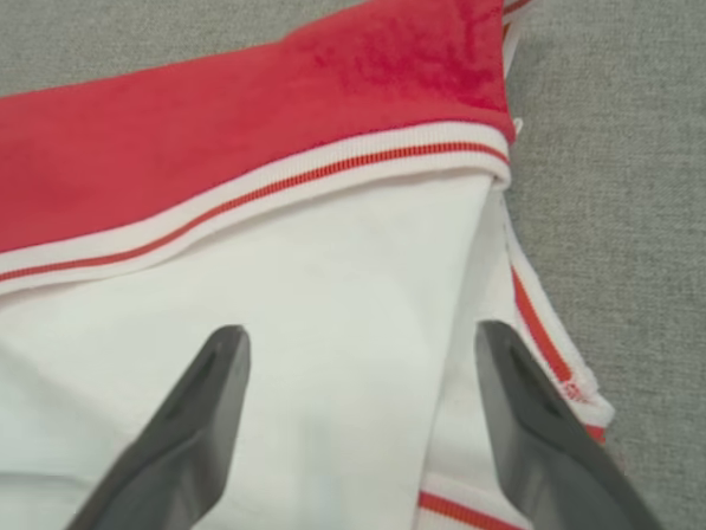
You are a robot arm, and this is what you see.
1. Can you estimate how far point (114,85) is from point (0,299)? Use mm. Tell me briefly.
Straight-line distance, point (0,299) to point (114,85): 91 millimeters.
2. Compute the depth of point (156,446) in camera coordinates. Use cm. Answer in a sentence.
The distance from the camera to point (156,446) is 7.5 centimeters.
